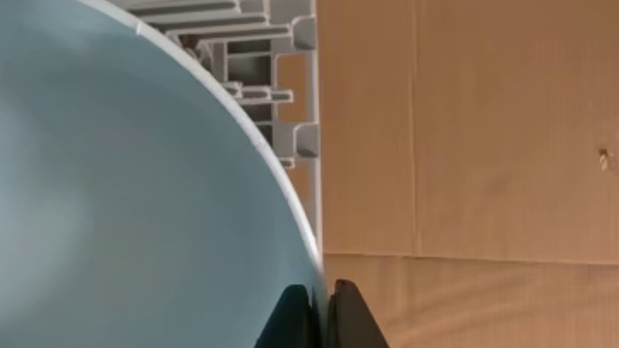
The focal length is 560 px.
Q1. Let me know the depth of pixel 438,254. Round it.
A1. 63 cm

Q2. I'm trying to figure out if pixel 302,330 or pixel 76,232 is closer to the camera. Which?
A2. pixel 302,330

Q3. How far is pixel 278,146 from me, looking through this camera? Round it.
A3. 50 cm

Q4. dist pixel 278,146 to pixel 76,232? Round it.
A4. 36 cm

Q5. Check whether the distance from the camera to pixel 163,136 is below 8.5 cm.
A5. no

